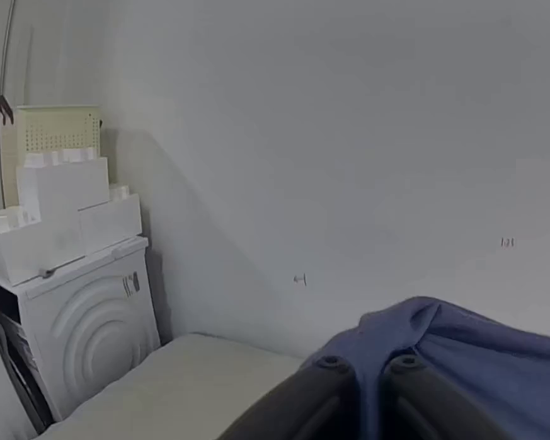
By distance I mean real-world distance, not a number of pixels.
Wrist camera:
How far from pixel 140,351 is pixel 511,80?
Answer:
About 1.6 m
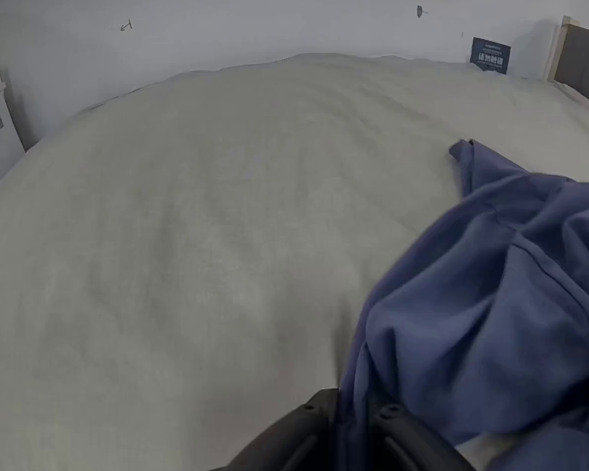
How far from pixel 164,135 is pixel 543,328?
Answer:
About 0.4 m
